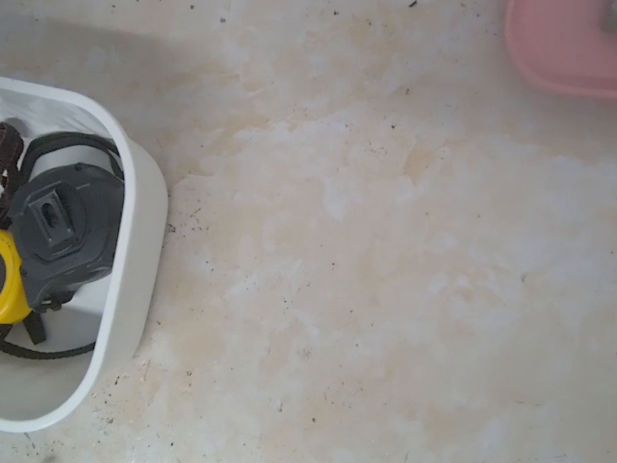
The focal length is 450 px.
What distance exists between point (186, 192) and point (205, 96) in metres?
0.059

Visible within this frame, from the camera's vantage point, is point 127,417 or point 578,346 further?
point 127,417

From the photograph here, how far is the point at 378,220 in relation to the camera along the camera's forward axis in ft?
0.878

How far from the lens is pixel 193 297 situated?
0.283m

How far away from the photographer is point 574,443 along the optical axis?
9.80 inches

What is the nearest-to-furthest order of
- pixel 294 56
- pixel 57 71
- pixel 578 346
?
1. pixel 578 346
2. pixel 294 56
3. pixel 57 71

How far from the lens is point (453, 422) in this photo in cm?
25.8

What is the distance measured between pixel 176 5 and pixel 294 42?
0.084 meters

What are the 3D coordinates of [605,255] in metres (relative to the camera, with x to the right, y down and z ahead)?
(0.159, 0.012, 0.250)

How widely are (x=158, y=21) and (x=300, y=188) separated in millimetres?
141

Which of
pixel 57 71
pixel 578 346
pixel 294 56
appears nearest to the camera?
pixel 578 346

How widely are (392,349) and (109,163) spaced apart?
196mm

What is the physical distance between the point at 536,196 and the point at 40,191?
278 millimetres

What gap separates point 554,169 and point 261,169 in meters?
0.166

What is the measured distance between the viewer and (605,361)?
248mm

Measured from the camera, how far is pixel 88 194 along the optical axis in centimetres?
25.1

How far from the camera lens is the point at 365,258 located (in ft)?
0.879

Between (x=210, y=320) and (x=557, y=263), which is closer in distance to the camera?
(x=557, y=263)

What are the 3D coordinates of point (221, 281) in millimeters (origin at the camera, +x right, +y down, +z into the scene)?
(-54, 29, 280)

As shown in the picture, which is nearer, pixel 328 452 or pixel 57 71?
pixel 328 452

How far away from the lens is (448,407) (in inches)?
10.17

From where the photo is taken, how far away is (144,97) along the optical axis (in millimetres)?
293

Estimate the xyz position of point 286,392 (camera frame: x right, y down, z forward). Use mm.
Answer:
(-14, 89, 272)
